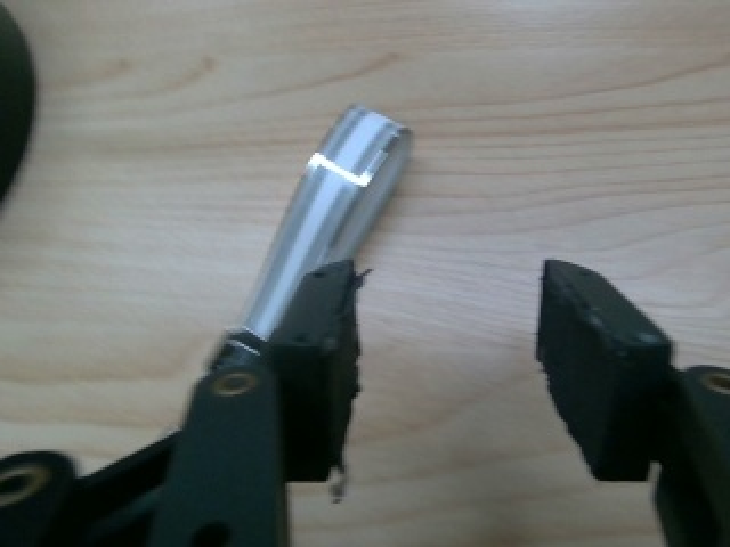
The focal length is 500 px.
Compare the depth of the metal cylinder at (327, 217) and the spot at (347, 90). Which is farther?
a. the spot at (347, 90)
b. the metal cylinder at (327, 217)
a
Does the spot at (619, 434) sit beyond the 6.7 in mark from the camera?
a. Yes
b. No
b
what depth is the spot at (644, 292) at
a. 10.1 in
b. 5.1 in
b
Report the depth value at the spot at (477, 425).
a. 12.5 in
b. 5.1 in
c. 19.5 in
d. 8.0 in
b
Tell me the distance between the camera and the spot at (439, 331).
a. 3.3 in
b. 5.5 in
b
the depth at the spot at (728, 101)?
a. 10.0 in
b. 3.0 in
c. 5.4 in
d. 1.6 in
c
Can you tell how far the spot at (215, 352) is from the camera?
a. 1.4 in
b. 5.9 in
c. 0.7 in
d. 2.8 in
b
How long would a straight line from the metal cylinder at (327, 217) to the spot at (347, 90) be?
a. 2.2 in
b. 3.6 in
a
